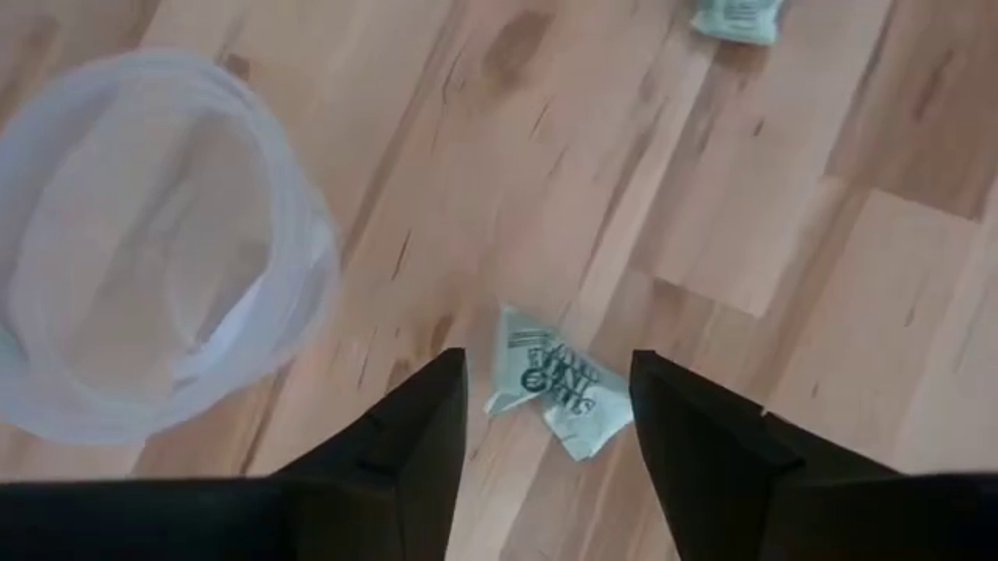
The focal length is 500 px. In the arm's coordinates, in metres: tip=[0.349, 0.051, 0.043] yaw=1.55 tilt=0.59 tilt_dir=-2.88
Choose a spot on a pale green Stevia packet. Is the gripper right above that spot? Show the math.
Pale green Stevia packet: at (541, 371)
Where the gripper would land: (571, 374)
Gap right in the picture: about -0.009 m
Gap up in the picture: about 0.001 m
Picture right, in the arm's axes = (cos(yaw), sin(yaw)) = (cos(1.55), sin(1.55)) = (0.021, 1.000)
Picture up, in the arm's axes = (-sin(yaw), cos(yaw)) = (-1.000, 0.021)
Move = gap right * picture right + gap up * picture up = -0.009 * (0.021, 1.000) + 0.001 * (-1.000, 0.021) = (-0.001, -0.009) m
New position = tip + move = (0.349, 0.051) + (-0.001, -0.009) = (0.348, 0.042) m
Distance to move = sqrt((-0.001)^2 + (-0.009)^2) = 0.009 m
Lined up (within 0.02 m)? 0.009 < 0.02, so yes
